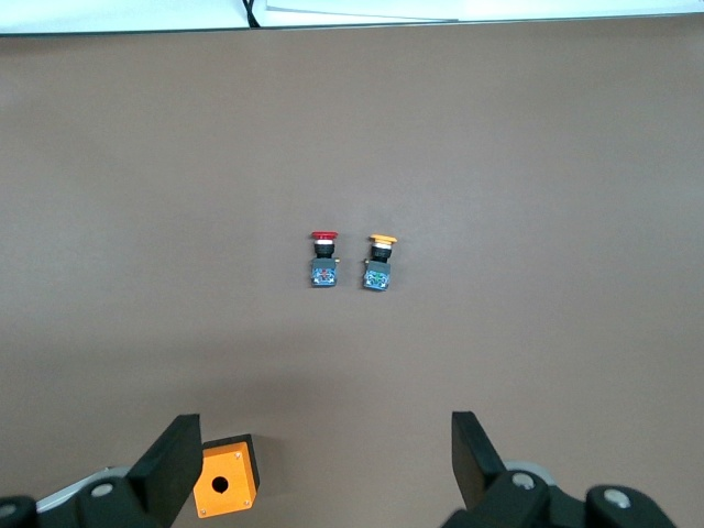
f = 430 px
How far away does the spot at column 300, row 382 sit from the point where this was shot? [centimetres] 62.6 cm
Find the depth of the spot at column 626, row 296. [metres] 0.642 m
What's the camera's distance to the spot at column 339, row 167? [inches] 24.9 in
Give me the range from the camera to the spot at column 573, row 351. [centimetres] 63.9 cm
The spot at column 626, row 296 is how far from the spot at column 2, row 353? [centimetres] 92.9 cm
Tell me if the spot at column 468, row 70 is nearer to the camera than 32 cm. No
